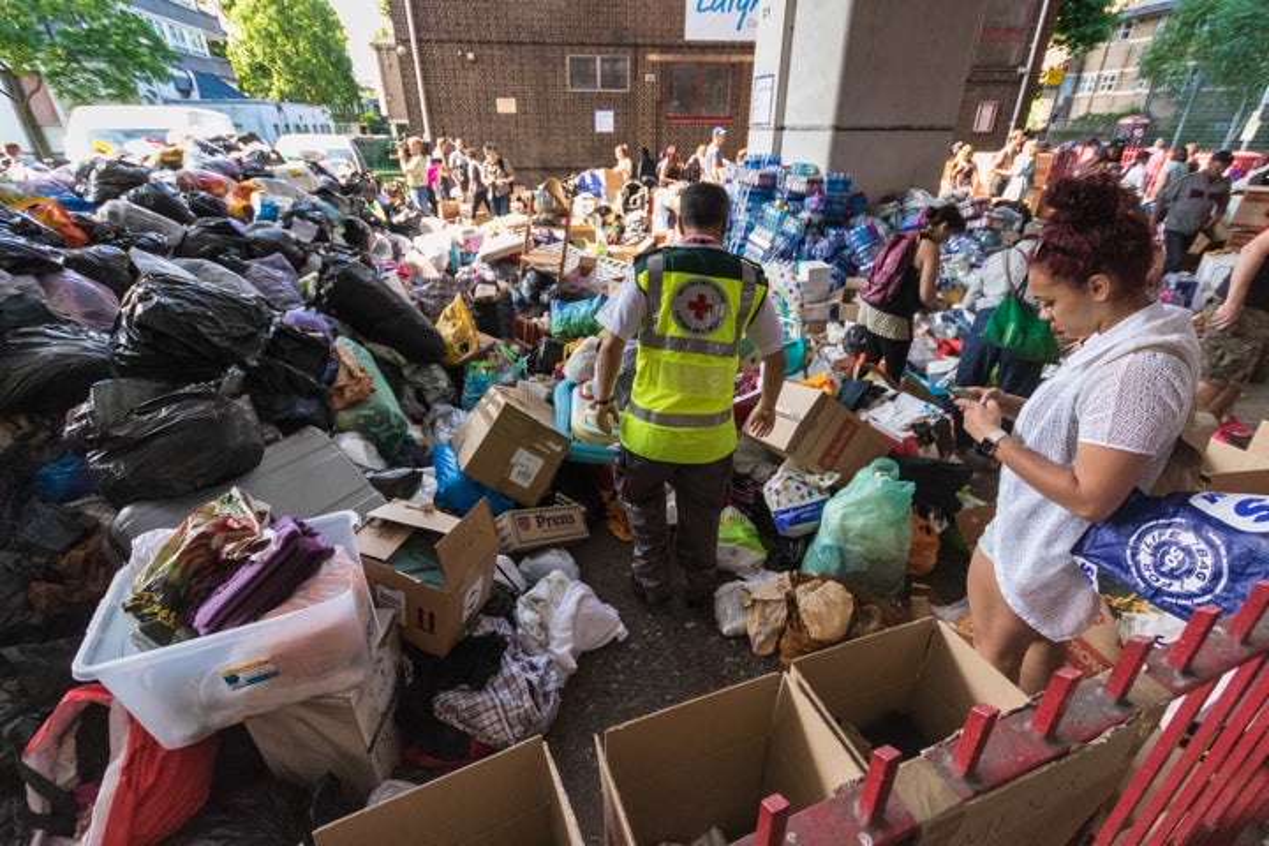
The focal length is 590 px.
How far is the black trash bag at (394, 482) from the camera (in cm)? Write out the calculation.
Endpoints: (365, 477), (423, 474)
True span: about 27.2 cm
Span in the image = sqrt((423 - 365)^2 + (477 - 474)^2) = 58 px
Depth = focal length * true span / span in the image = 590 * 27.2 / 58 = 276.7 cm
